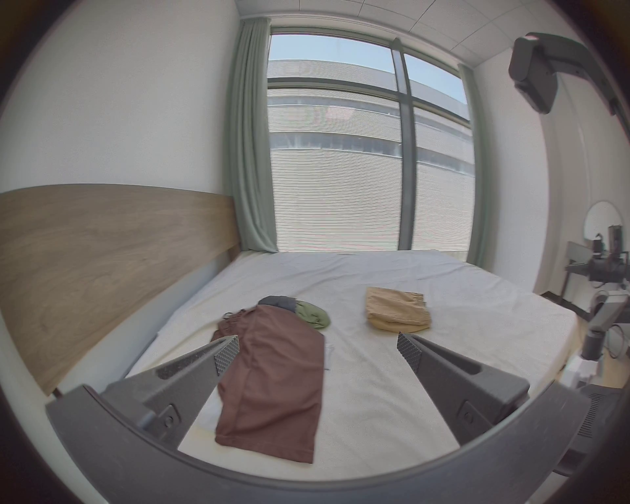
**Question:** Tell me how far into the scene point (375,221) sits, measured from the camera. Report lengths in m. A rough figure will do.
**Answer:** 1.6 metres

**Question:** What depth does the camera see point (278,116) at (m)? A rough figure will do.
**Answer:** 1.3 metres

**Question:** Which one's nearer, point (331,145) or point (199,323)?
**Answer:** point (199,323)

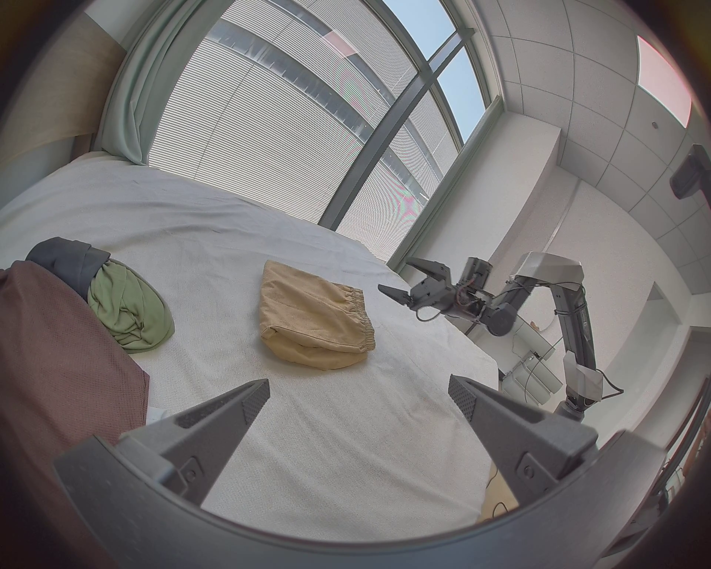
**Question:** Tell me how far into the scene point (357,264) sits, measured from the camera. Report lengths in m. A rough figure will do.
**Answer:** 1.0 metres

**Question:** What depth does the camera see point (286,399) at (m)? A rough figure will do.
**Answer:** 0.2 metres

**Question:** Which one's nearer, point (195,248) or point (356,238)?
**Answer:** point (195,248)

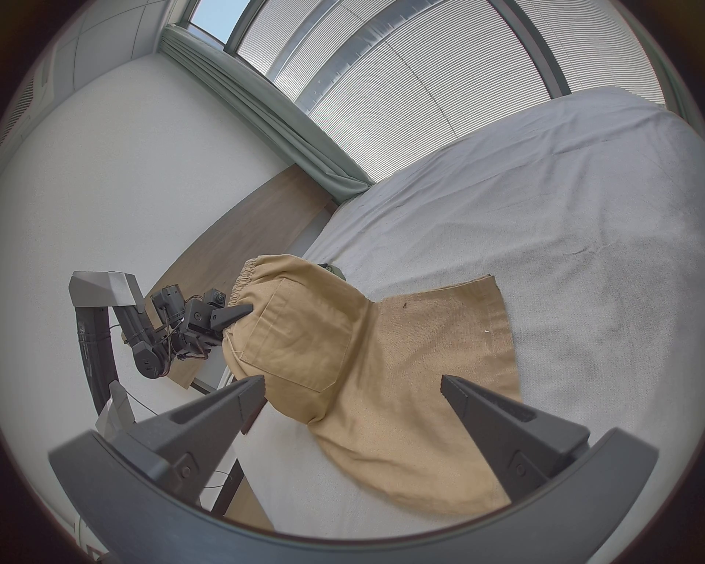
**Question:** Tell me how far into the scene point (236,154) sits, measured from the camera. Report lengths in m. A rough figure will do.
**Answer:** 1.0 metres

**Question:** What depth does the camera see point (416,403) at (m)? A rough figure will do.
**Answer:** 0.2 metres

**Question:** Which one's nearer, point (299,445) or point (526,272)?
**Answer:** point (526,272)

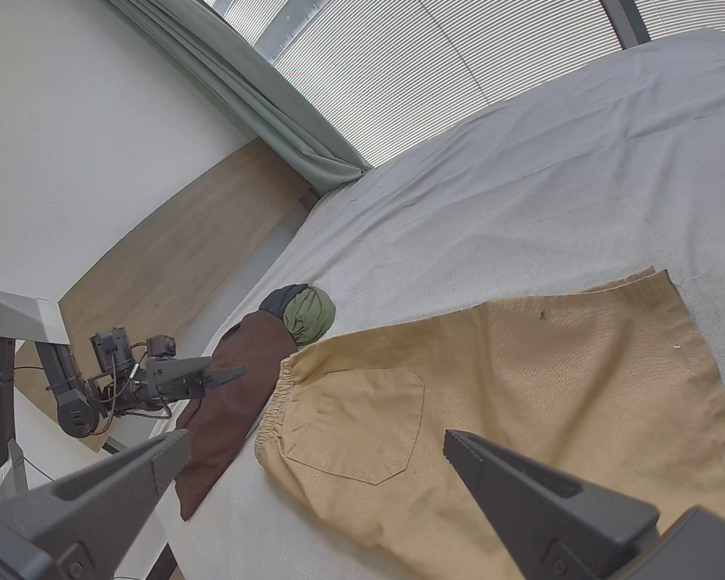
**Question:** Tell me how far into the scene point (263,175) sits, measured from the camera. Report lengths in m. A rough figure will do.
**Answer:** 1.2 metres

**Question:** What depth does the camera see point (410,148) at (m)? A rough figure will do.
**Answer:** 1.1 metres

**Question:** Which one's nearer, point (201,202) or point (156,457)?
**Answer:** point (156,457)

